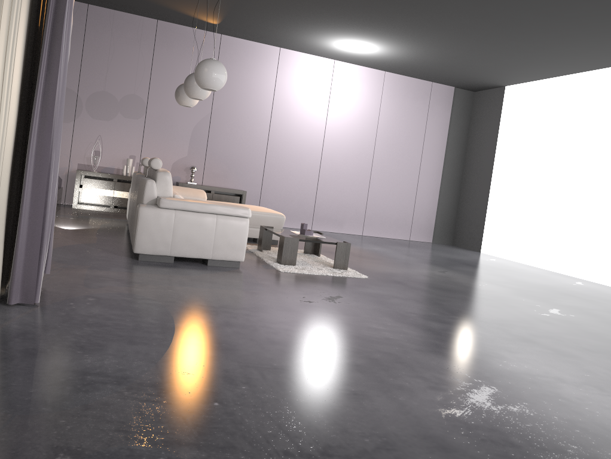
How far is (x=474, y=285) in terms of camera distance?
5556 mm

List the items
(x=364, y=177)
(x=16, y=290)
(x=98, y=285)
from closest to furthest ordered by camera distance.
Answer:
(x=16, y=290) < (x=98, y=285) < (x=364, y=177)

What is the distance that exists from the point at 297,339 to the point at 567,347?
183 centimetres

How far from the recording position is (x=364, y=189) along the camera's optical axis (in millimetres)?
9585

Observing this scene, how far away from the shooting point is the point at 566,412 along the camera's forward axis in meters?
2.30

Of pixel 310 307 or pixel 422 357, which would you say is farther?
pixel 310 307

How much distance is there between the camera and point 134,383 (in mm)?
1977

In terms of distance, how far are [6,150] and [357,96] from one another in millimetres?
7447

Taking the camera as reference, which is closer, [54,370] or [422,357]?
[54,370]

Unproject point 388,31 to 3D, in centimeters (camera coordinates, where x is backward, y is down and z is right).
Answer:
(-706, -268, 113)

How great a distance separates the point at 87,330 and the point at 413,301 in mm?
2550

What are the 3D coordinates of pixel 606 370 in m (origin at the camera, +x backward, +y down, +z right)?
(-3.02, 0.79, 1.69)

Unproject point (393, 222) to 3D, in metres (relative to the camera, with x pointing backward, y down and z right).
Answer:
(-9.88, -0.14, 1.64)

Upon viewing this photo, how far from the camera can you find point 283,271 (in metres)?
4.76

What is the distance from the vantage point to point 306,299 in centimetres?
378

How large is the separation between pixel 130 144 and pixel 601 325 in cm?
671

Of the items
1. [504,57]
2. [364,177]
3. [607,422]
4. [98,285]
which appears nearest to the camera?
[607,422]

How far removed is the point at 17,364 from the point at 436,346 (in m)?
2.10

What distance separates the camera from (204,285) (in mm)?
3767

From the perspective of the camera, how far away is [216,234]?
14.8ft

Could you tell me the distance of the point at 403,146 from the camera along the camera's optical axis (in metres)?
9.74

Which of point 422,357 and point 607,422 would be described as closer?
point 607,422

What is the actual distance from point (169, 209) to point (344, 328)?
1.98 meters
